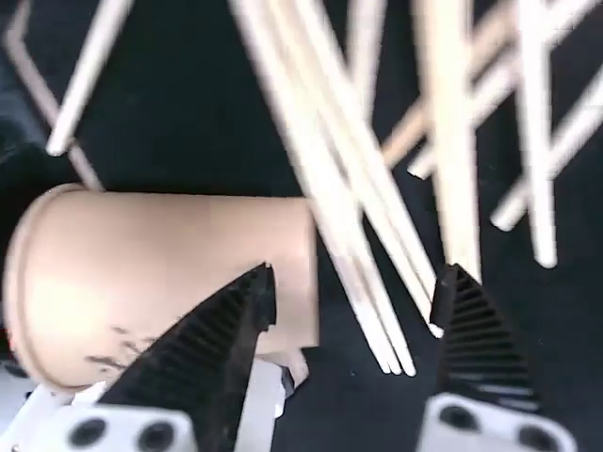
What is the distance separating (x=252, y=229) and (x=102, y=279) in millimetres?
48

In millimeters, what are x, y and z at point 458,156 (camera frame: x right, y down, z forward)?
(57, -22, 152)

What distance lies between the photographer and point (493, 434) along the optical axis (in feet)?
0.241

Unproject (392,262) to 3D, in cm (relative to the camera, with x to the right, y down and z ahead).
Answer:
(4.1, 1.8, 18.0)

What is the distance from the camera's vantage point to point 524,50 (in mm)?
131

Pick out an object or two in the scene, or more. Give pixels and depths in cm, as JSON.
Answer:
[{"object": "tan cup", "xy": [161, 273], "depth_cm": 13.2}]

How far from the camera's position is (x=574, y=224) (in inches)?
6.53

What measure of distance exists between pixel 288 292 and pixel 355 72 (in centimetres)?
7.5

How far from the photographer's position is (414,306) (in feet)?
0.635

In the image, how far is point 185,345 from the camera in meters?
0.098

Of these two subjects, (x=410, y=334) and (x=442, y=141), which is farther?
(x=410, y=334)

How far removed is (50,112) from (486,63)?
0.492ft

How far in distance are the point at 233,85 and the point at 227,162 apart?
0.096 ft

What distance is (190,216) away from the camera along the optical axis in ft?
0.464

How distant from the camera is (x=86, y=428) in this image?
7.6 centimetres

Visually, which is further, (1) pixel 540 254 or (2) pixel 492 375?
(1) pixel 540 254

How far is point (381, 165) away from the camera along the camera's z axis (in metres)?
0.155
